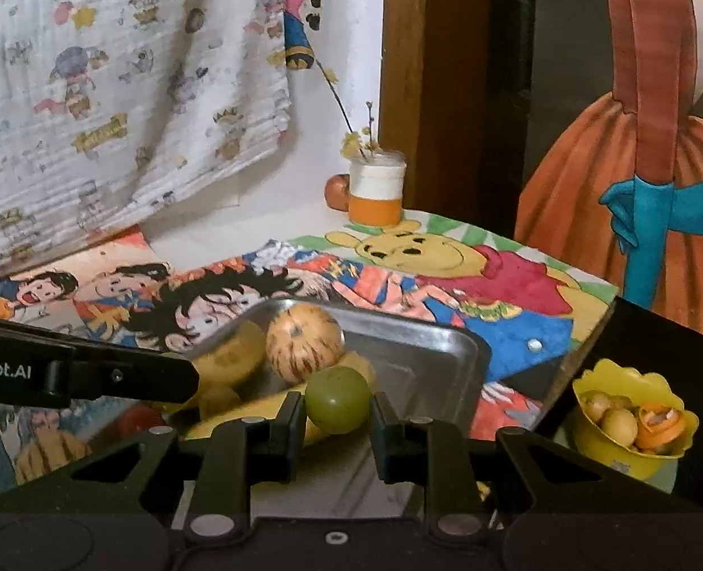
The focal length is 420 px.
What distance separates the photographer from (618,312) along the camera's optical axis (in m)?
0.643

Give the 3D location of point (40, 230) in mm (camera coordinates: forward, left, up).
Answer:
(387, 356, 68)

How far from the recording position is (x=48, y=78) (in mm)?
330

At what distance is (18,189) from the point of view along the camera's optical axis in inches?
13.82

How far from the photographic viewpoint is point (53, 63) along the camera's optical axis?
0.327 m

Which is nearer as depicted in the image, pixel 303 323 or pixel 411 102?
pixel 303 323

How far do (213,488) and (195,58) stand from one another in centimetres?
55.2

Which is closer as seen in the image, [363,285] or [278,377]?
[278,377]

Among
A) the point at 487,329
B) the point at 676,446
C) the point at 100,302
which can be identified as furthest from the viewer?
the point at 676,446

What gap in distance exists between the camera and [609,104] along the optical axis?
0.561 metres

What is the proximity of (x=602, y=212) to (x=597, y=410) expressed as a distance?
33.7 centimetres

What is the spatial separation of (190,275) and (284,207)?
268 mm

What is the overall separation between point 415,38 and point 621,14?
14.37 inches

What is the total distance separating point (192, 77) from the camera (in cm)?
47.4

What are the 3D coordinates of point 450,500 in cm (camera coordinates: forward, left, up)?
(6.1, -1.6, -3.5)

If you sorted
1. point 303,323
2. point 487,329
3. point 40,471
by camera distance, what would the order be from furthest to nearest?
1. point 487,329
2. point 303,323
3. point 40,471

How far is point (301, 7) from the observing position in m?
0.547

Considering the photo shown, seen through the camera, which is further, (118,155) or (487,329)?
(118,155)

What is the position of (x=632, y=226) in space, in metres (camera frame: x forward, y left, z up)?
(0.593, -0.474, 0.104)

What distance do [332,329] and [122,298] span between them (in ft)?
0.797

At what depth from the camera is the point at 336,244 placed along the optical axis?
543 millimetres

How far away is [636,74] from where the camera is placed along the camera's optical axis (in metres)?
0.506

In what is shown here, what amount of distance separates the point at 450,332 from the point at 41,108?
1.551 feet
